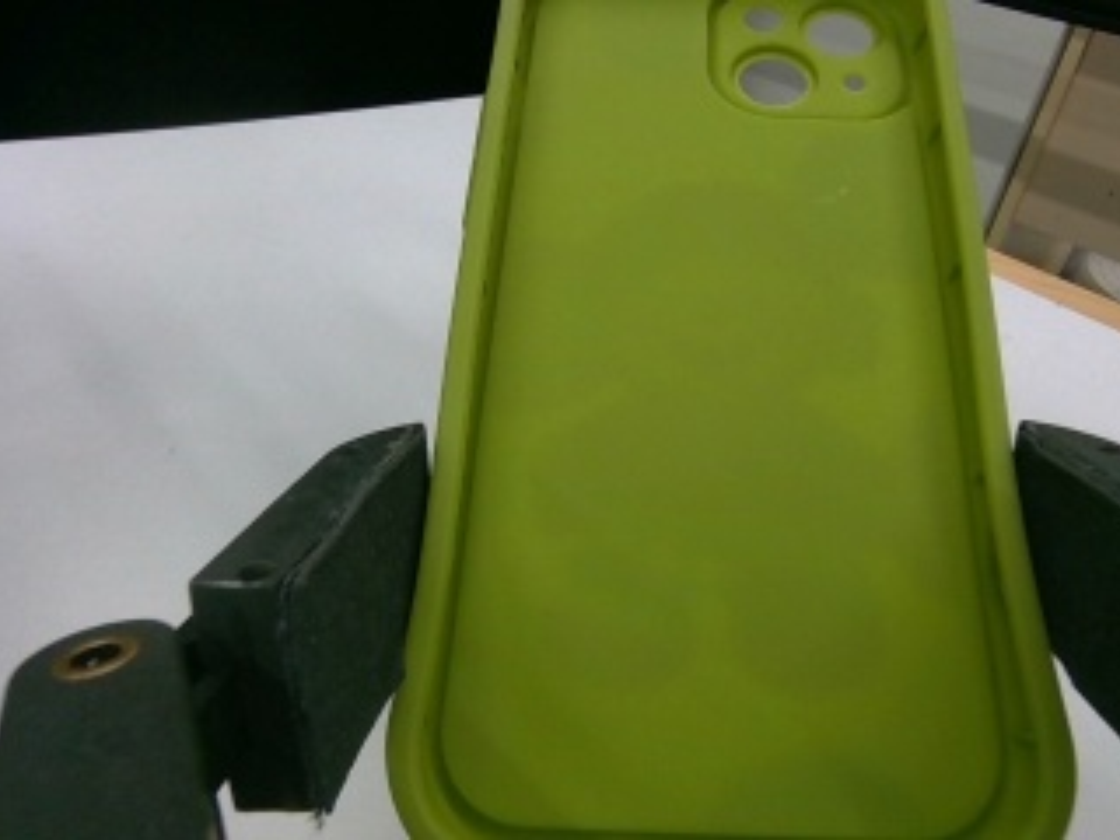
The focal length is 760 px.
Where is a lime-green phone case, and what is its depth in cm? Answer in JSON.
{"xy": [729, 656], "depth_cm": 8.1}
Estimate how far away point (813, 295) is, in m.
0.100
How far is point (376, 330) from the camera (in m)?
0.293
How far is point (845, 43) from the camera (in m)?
0.125
